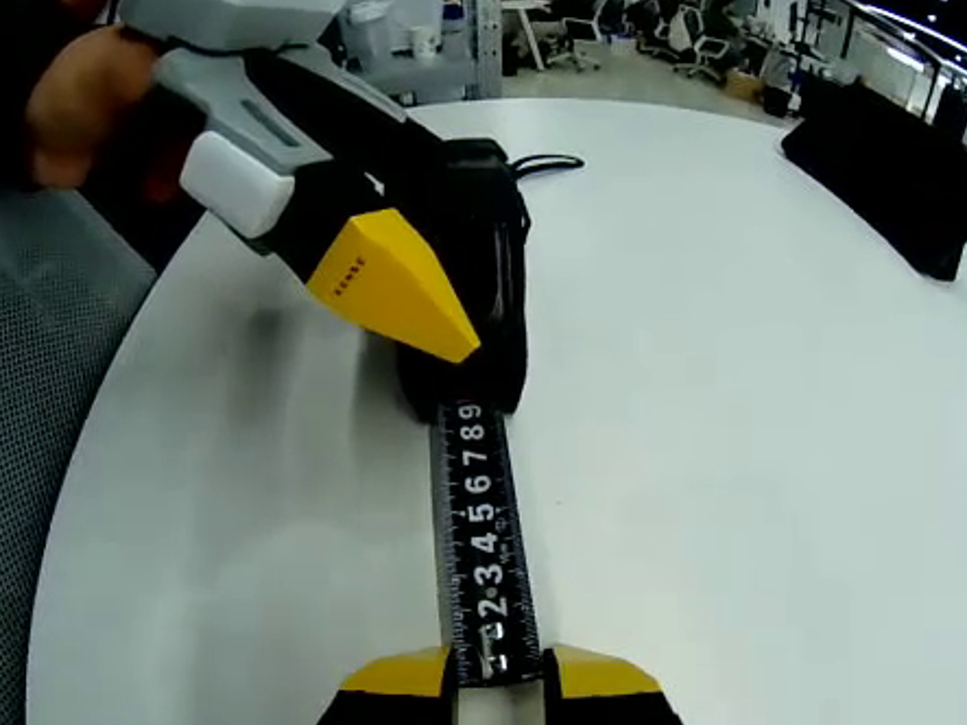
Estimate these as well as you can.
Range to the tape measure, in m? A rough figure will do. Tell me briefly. Somewhere near 0.12 meters.
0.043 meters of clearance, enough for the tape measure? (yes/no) Yes.
